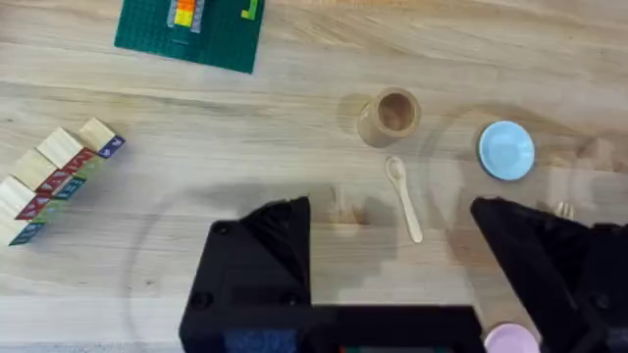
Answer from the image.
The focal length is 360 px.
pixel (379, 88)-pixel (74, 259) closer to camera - pixel (74, 259)
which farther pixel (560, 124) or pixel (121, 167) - pixel (560, 124)
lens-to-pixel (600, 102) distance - 51.2 cm
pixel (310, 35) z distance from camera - 45.6 cm
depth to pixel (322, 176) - 43.8 cm
